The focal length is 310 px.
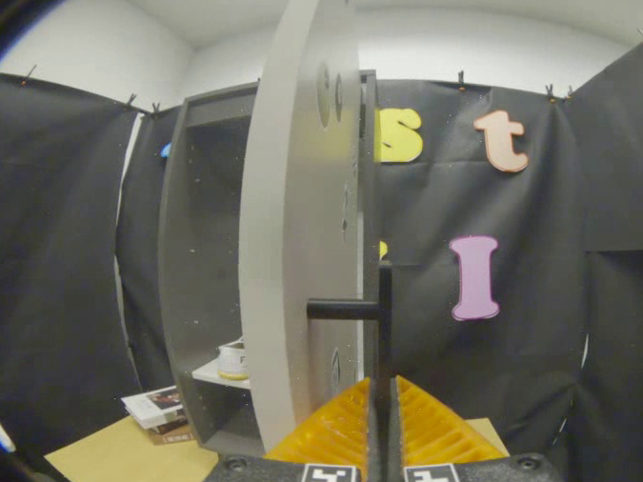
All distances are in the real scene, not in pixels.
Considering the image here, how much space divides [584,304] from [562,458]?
739 mm

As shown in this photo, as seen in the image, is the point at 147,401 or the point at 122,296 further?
the point at 122,296

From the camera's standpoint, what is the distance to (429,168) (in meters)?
0.978

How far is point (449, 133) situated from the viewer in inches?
38.30

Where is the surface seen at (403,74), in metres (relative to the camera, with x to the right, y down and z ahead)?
(0.307, -0.832, 1.134)

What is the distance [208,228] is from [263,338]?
24.15 inches

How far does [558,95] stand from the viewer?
2.993 feet

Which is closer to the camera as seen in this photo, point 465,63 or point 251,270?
point 251,270

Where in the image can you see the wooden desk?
(132, 476)

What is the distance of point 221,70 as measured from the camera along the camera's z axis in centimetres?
144.6

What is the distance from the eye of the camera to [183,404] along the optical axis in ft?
1.652

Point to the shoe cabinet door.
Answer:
(294,229)

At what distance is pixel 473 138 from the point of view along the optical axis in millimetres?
943

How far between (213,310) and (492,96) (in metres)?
1.222

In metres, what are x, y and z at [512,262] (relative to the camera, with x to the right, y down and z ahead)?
(0.610, 0.069, 0.867)

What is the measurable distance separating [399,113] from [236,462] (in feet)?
3.822

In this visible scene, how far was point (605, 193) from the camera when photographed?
682 mm

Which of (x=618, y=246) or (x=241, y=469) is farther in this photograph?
(x=618, y=246)

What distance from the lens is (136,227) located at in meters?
1.124
